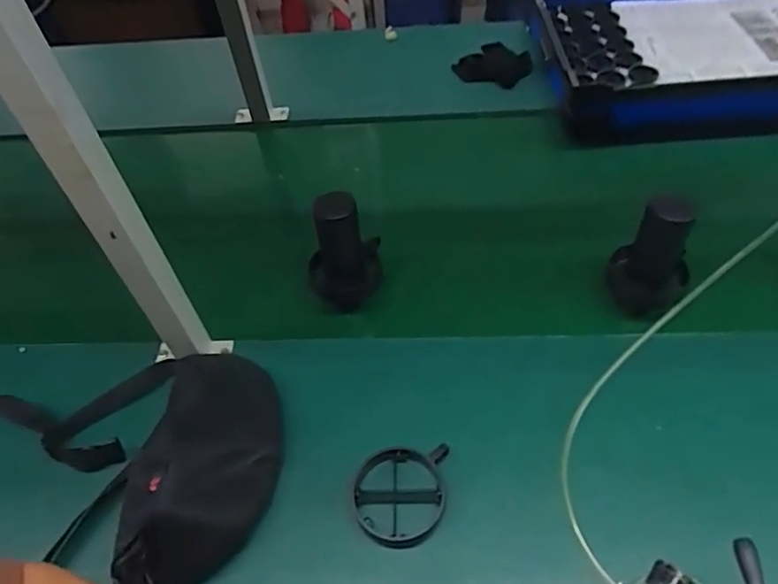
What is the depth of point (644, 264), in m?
0.685
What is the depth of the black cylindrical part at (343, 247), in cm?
78.1
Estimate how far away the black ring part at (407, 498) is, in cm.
63.7
